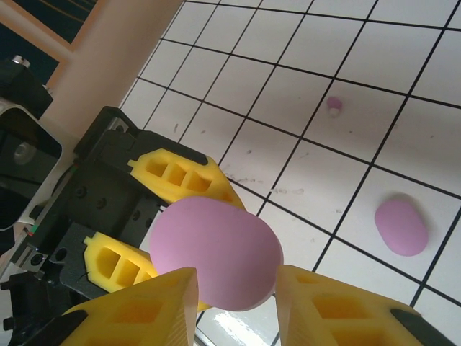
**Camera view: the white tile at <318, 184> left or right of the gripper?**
Right

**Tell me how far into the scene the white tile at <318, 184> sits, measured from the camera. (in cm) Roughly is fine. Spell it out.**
Thirty-seven centimetres

